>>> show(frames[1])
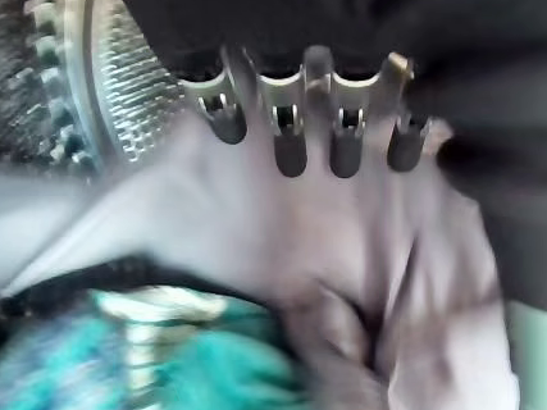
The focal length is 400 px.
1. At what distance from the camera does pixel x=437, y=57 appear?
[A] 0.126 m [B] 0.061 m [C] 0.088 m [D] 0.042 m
[B]
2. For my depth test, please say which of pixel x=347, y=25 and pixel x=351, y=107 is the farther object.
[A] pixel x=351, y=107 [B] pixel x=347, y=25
[A]
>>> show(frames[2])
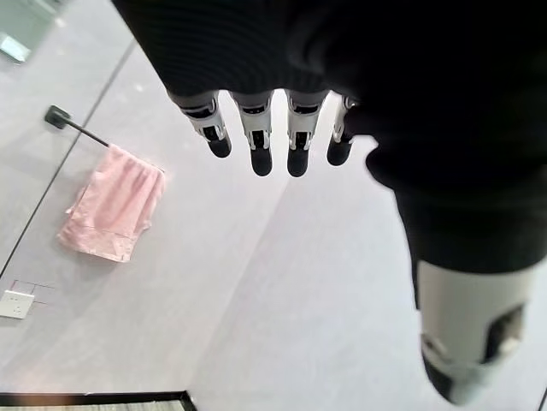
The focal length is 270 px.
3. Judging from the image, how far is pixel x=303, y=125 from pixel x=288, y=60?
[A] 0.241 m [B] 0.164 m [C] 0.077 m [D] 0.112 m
[C]
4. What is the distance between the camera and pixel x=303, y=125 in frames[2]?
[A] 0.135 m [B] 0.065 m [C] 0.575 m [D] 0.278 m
[A]
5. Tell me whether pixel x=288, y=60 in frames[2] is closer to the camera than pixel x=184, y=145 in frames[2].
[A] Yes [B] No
[A]
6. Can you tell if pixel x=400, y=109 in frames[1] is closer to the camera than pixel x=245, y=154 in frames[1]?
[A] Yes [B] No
[A]
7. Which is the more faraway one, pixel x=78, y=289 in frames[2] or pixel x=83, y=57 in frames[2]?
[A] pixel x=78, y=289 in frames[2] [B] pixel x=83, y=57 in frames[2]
[A]
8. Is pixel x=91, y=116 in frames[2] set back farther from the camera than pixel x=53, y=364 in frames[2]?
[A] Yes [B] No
[B]
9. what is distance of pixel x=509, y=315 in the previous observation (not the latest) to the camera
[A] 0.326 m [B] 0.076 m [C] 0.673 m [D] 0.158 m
[B]
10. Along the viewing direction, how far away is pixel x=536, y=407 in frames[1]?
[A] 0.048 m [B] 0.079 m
[B]
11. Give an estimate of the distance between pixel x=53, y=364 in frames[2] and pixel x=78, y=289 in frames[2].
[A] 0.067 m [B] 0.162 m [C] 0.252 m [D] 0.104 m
[C]
